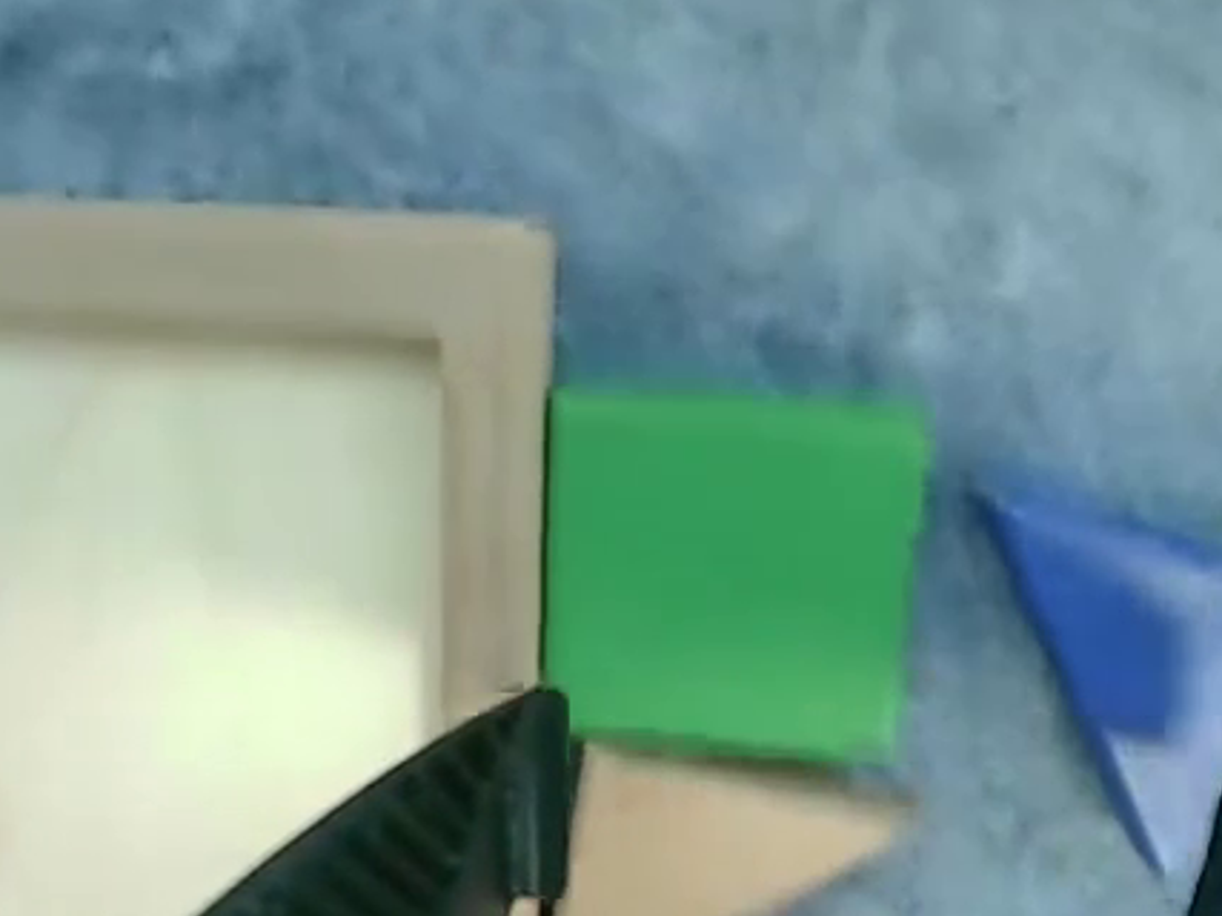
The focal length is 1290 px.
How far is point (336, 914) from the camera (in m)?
0.09
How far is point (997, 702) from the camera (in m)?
0.13
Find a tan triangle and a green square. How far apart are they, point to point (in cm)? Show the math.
Tan triangle: pixel (688, 845), depth ≈ 13.2 cm
Green square: pixel (734, 536), depth ≈ 12.1 cm
Offset across the image ≈ 3.2 cm
Depth offset = 13.2 - 12.1 = 1.1 cm
Distance = sqrt(offset across the image^2 + depth offset^2) = sqrt(3.2^2 + 1.1^2) = 3.4 cm
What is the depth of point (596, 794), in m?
0.13
